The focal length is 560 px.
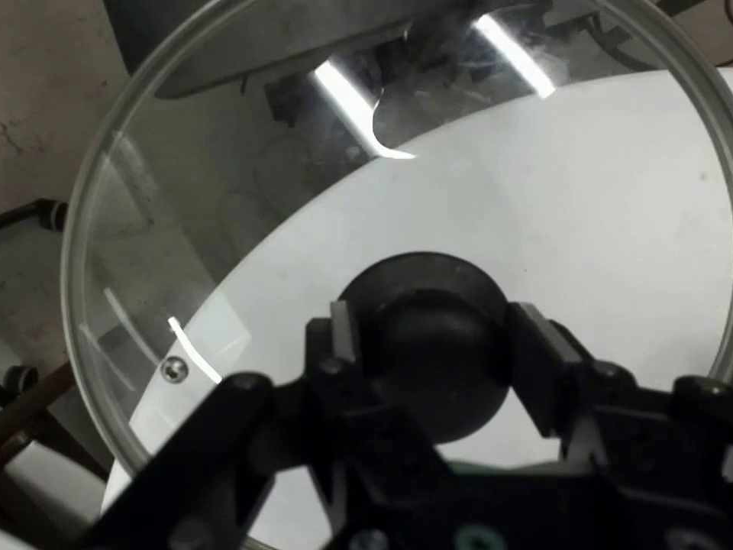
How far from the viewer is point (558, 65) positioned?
0.623 ft

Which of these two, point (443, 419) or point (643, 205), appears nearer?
point (443, 419)

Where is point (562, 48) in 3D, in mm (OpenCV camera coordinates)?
(63, -74, 188)

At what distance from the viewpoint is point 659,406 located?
125 mm

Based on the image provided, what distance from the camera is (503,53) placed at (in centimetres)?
18.8

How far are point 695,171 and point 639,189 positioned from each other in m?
0.038

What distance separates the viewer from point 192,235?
198 millimetres

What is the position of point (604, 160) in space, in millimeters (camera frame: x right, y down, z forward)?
(160, -78, 393)

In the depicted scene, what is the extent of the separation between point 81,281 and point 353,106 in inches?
4.49

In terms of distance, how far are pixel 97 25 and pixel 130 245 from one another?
107.0cm

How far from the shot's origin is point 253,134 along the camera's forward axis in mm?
190

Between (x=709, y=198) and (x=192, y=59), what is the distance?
36.6 cm

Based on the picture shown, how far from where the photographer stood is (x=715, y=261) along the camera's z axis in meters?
0.410

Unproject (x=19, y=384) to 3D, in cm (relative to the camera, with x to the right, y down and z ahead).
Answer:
(-73.5, 23.3, 113.7)

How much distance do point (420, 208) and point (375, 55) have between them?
0.694 ft

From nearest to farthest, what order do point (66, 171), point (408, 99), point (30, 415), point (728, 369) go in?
point (408, 99) → point (728, 369) → point (30, 415) → point (66, 171)

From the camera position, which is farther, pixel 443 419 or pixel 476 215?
pixel 476 215

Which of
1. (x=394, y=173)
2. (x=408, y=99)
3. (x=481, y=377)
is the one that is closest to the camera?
(x=481, y=377)

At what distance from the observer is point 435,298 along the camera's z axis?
16.2 centimetres

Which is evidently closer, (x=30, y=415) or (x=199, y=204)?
(x=199, y=204)

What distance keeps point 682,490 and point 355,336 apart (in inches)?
3.02

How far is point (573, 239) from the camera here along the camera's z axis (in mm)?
404

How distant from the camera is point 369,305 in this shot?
167 mm
